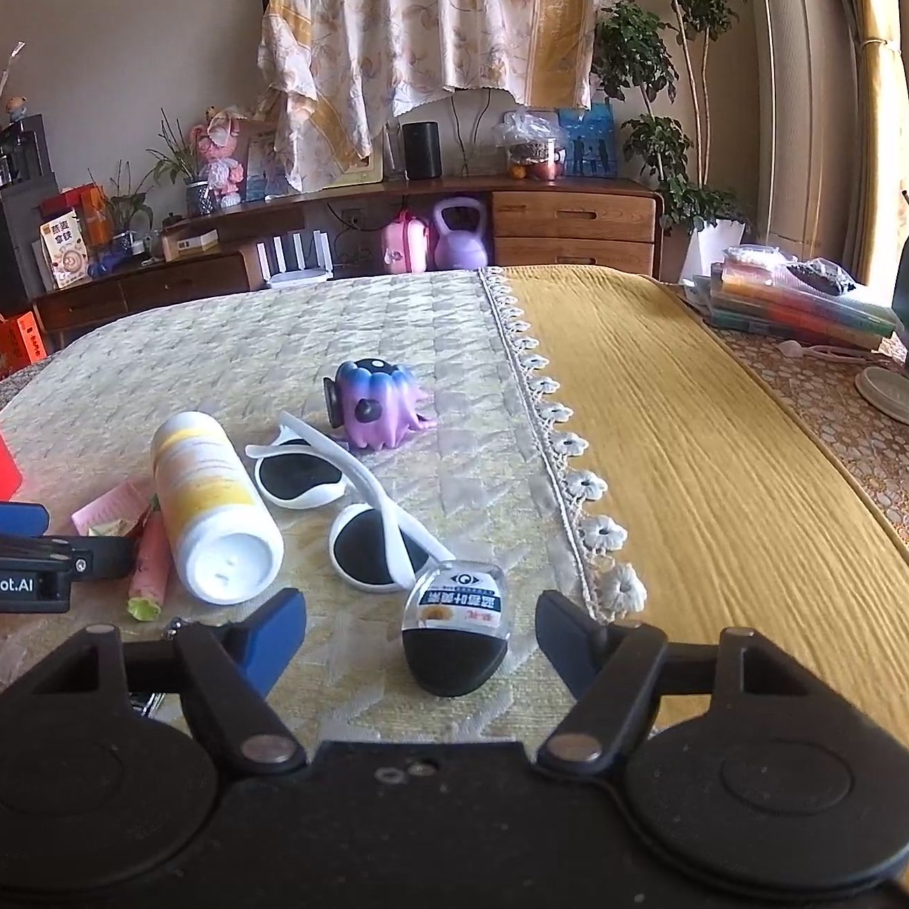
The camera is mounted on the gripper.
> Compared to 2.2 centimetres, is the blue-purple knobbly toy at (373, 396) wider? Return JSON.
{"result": true}
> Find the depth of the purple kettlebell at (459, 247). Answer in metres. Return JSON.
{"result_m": 1.483}
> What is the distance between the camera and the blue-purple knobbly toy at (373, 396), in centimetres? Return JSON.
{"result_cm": 25.2}
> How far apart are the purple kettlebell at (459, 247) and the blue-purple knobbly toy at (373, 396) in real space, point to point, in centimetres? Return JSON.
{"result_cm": 140.3}
